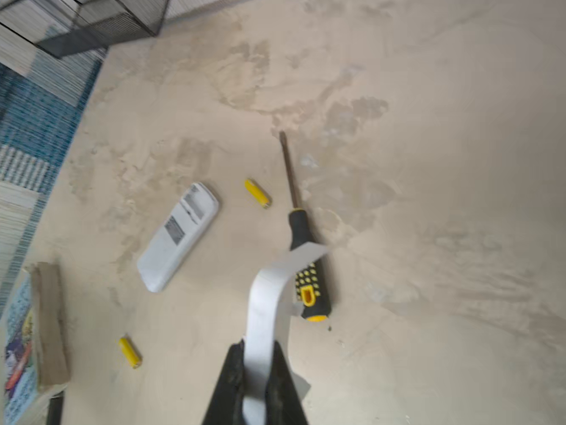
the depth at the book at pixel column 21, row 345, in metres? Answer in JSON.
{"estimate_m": 0.412}
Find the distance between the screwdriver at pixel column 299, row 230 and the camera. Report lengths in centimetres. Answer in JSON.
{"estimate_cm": 26.8}
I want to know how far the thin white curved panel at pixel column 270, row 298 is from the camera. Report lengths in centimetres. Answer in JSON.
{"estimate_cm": 9.0}
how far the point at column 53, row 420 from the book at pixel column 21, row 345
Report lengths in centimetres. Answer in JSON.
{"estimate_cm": 13.3}
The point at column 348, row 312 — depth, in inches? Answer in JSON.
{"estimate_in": 9.9}
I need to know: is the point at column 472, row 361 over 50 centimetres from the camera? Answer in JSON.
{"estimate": false}
